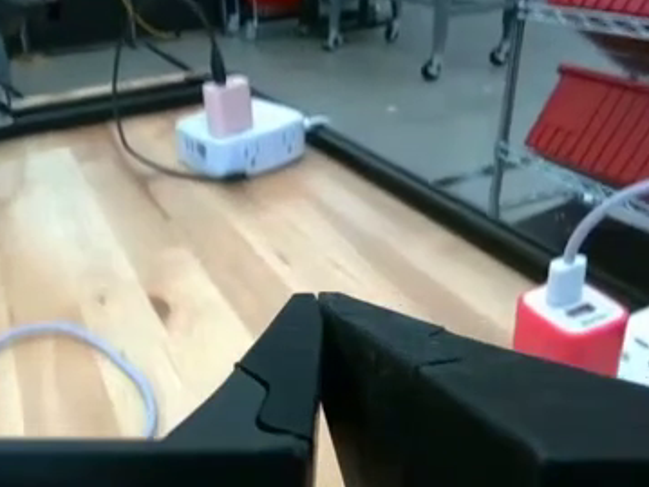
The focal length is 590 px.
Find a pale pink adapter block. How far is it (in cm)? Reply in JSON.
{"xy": [225, 96], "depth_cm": 53.2}
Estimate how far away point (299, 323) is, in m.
0.089
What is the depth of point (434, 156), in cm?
248.1
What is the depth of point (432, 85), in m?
3.419
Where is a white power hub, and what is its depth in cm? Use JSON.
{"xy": [244, 154], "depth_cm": 54.5}
